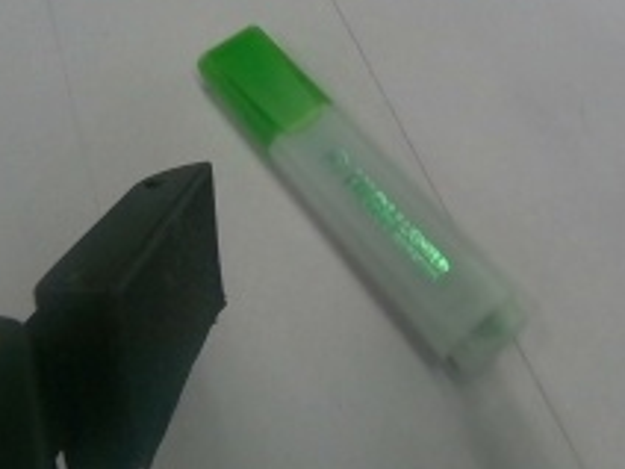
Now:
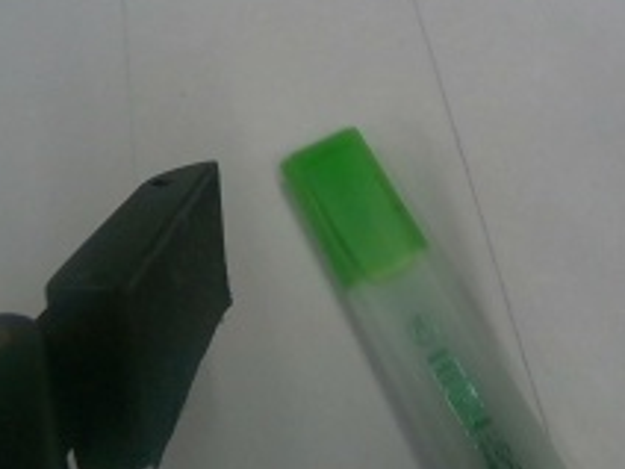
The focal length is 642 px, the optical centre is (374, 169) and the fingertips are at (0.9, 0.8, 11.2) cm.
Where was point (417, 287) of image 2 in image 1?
[326, 129]
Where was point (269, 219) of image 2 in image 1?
[195, 115]
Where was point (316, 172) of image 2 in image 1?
[227, 60]
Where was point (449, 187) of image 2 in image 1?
[347, 65]
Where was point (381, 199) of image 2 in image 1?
[286, 71]
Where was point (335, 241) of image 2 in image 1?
[251, 109]
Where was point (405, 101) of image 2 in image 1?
[300, 10]
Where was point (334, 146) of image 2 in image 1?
[240, 39]
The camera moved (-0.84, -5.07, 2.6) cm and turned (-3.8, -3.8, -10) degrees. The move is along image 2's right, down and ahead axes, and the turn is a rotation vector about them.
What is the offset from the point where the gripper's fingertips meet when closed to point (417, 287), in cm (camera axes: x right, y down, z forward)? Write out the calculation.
Same point in image 1: (326, 129)
Lens distortion: small
Corrected for the turn = (326, 129) rotated by (3.8, 3.8, 10) degrees = (380, 82)
Shift in y = 82 - 287 = -205 px
Pixels from centre = 82 - 169 = -87 px
Depth = (focal length * move down - pixels from centre * move ahead) / shift = (642 * (-5.07) - (-87) * 2.6) / (-205) = (-3254.94 - (-226.2)) / (-205) = -3028.74 / (-205) = 14.8 cm
Right of the camera = (x - centre x) * depth / focal length = (417 - 374) * 14.8 / 642 = 1.0 cm
Down from the camera = (y - centre y) * depth / focal length = (287 - 169) * 14.8 / 642 = 2.7 cm
From the fingertips = (right, down, depth) - fingertips = (1.0, 2.7, 14.8) - (0.9, 0.8, 11.2) = (0.1, 1.9, 3.6) cm
If I closed now, would that point be between the fingertips? no
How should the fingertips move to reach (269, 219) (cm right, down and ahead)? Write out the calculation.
Same point in image 1: (195, 115)
Lens distortion: small
Corrected for the turn = (195, 115) rotated by (3.8, 3.8, 10) degrees = (254, 47)
Shift in y = 47 - 219 = -172 px
Pixels from centre = 47 - 169 = -122 px
Depth = (focal length * move down - pixels from centre * move ahead) / shift = (642 * (-5.07) - (-122) * 2.6) / (-172) = (-3254.94 - (-317.2)) / (-172) = -2937.74 / (-172) = 17.1 cm
Right of the camera = (x - centre x) * depth / focal length = (269 - 374) * 17.1 / 642 = -2.8 cm
Down from the camera = (y - centre y) * depth / focal length = (219 - 169) * 17.1 / 642 = 1.3 cm
From the fingertips = (right, down, depth) - fingertips = (-2.8, 1.3, 17.1) - (0.9, 0.8, 11.2) = (-3.7, 0.5, 5.9) cm
If I closed now, would that point be between the fingertips? no
